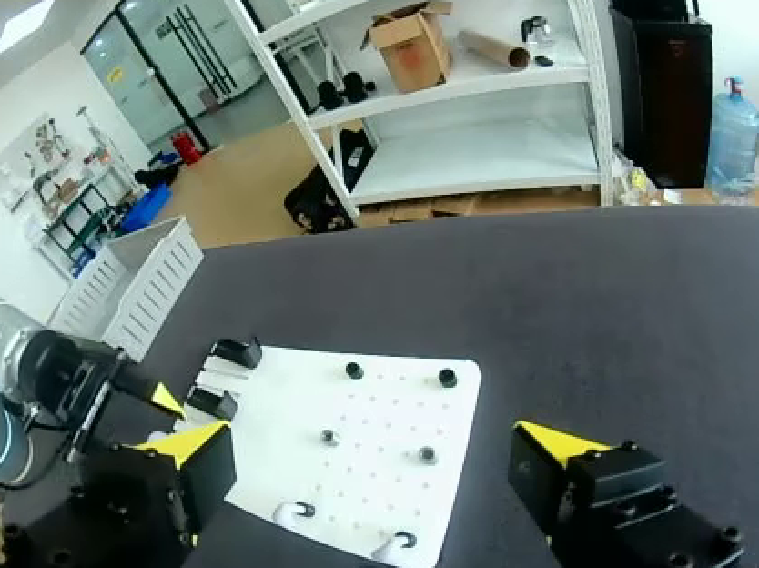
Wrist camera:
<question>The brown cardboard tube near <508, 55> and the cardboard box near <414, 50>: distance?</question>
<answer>30.8 cm</answer>
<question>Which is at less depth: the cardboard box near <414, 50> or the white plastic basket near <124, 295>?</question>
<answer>the white plastic basket</answer>
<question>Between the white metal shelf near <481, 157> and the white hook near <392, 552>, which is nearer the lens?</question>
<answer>the white hook</answer>
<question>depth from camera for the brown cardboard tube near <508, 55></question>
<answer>101.9 cm</answer>
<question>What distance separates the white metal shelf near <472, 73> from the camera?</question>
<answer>112.5 cm</answer>
